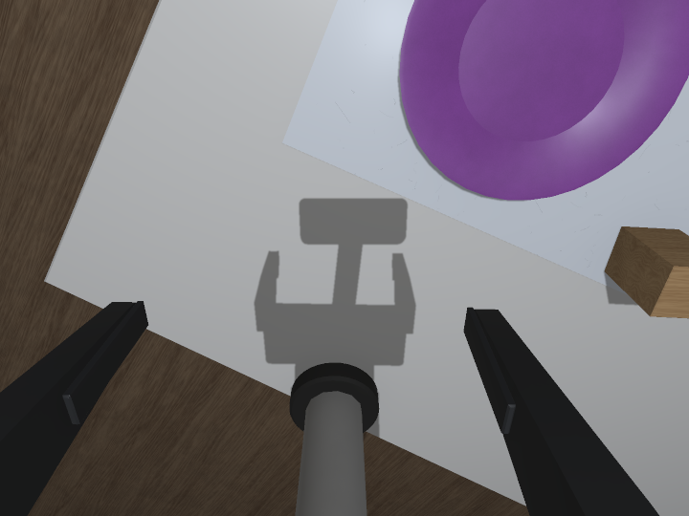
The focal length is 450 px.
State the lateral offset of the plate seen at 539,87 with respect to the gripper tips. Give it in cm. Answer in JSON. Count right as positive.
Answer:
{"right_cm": 14.3}
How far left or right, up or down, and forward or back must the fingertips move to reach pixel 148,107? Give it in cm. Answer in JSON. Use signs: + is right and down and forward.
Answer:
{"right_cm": -13.7, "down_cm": -1.2, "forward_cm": 25.0}
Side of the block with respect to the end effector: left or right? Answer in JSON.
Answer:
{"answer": "right"}
